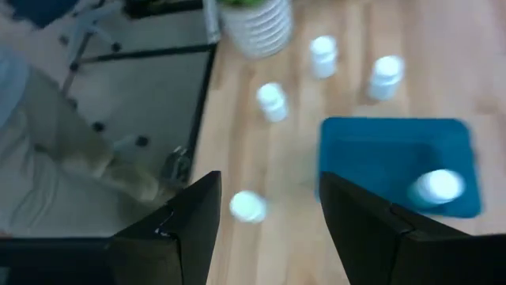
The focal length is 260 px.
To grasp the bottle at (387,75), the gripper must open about 4.2cm.
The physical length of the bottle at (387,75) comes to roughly 7.3cm.
